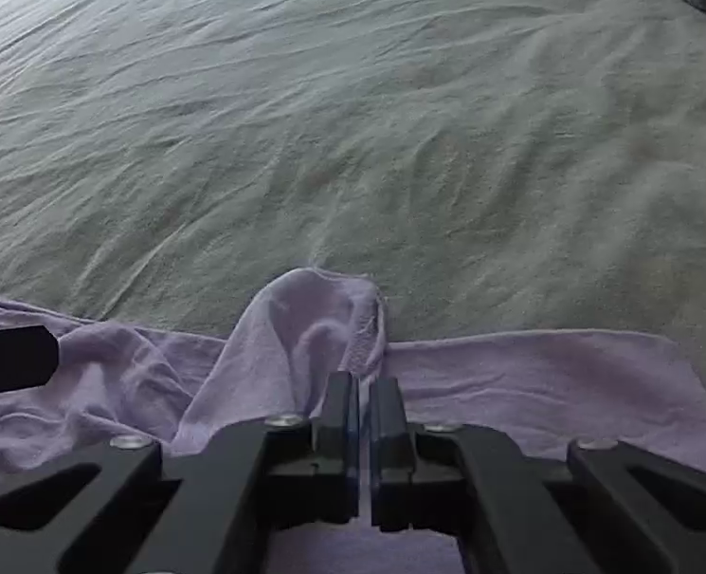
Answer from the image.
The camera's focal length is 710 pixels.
Operator: How much more distant than point x=521, y=189 is point x=149, y=184? I need it in cm. Just the number.
Robot: 7.9
Operator: Please give distance of point x=668, y=325 from point x=149, y=184. I need it in cm. Just the number.
Robot: 26.3
Operator: What is the direct line distance between point x=521, y=189 and point x=89, y=428? I need it in cm. Just the number.
Robot: 18.7
Operator: How far back from the lens is point x=89, y=428? I need it in cm. Just the number.
Robot: 22.5
Operator: Given point x=551, y=93 and point x=668, y=325, return the one closer to the camera.
Robot: point x=668, y=325
Operator: does point x=38, y=143 sit closer to the lens than point x=422, y=366 does
(Y/N)
Robot: N
Operator: How distant is point x=422, y=366 from point x=38, y=143? I need it in cm. Just the number.
Robot: 36.2
